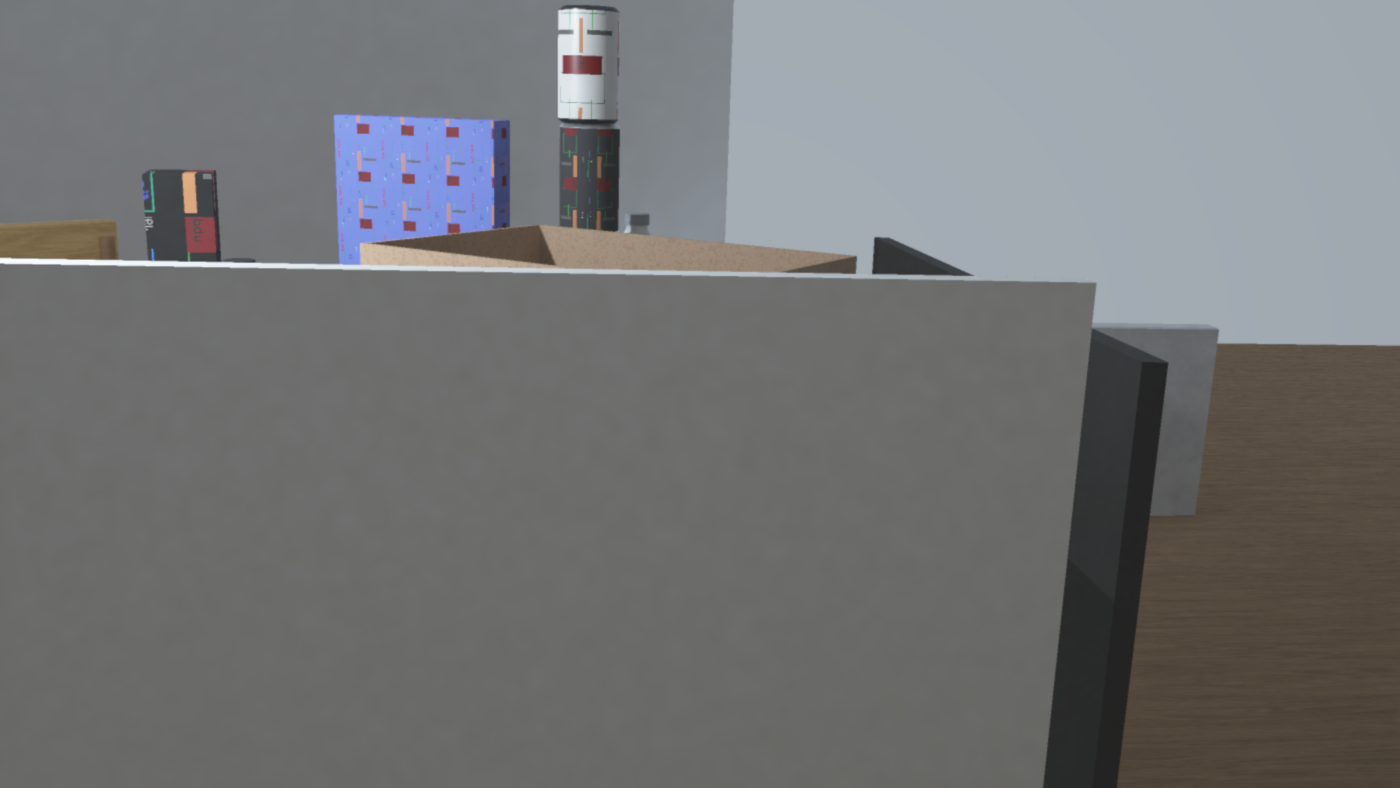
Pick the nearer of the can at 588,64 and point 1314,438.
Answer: the can at 588,64
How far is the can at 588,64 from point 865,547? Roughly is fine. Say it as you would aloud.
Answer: two feet
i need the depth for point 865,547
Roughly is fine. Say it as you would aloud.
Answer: three feet
